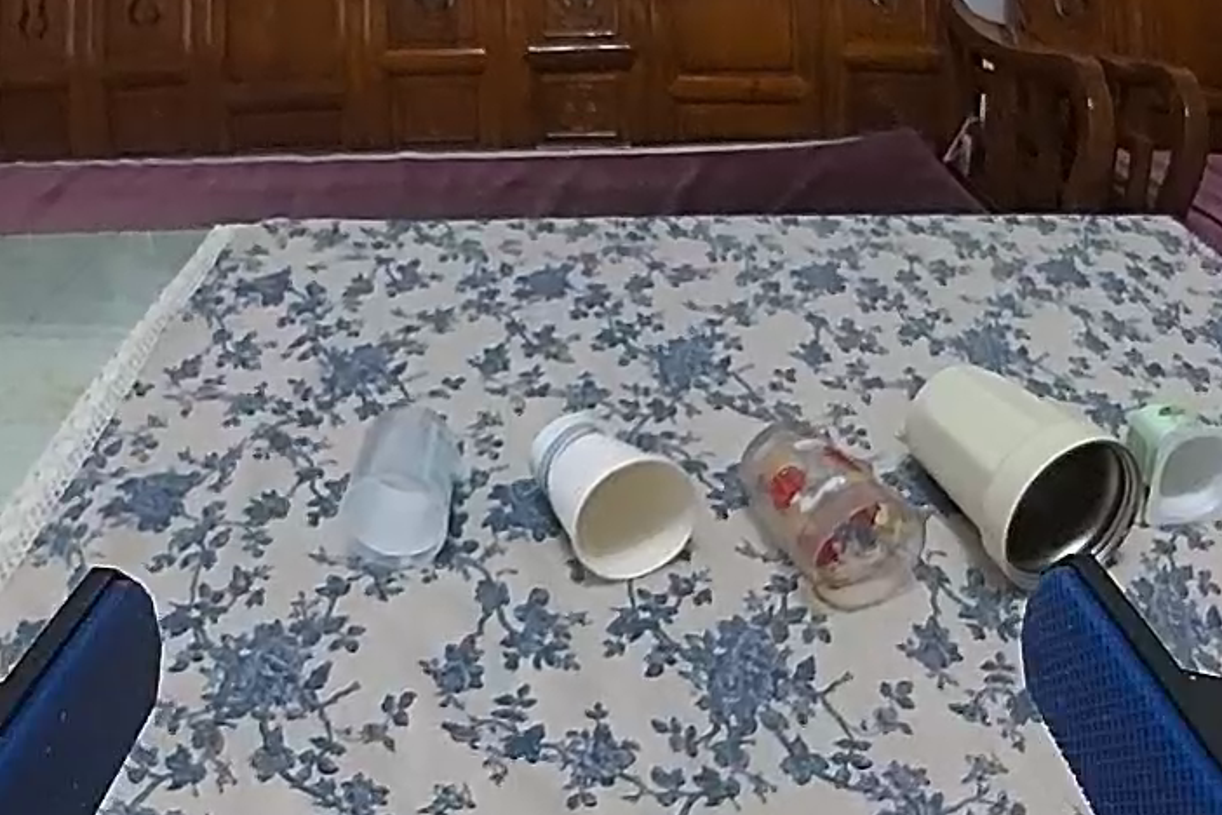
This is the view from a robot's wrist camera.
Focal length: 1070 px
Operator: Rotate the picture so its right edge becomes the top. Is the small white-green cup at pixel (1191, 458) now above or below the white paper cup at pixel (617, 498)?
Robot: above
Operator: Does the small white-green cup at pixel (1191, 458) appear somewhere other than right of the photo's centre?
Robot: no
